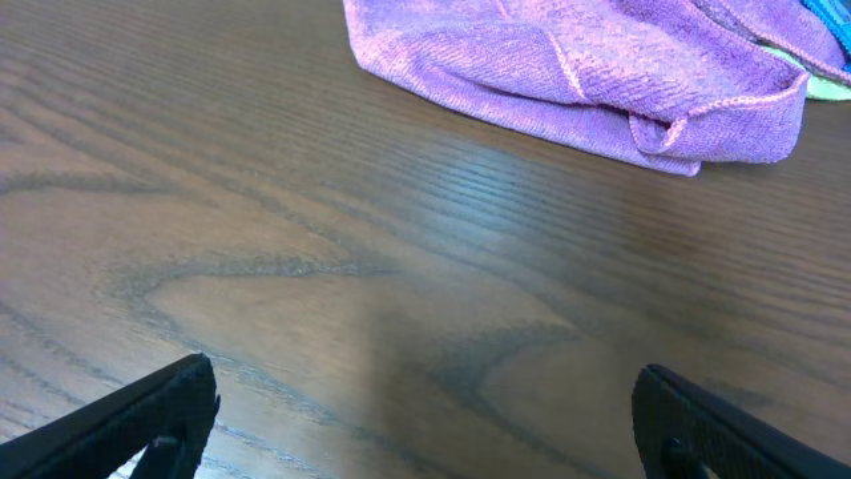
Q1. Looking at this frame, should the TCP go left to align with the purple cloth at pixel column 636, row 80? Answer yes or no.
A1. No

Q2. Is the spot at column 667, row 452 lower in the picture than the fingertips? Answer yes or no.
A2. Yes

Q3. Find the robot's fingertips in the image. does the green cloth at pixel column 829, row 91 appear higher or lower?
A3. Higher

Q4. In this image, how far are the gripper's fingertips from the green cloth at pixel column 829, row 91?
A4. 29.1 centimetres

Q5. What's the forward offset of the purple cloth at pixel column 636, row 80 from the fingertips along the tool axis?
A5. 13.1 centimetres

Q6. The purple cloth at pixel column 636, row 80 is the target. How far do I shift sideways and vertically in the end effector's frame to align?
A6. Right by 9.4 centimetres, up by 5.5 centimetres

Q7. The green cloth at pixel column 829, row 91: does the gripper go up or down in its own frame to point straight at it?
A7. Up

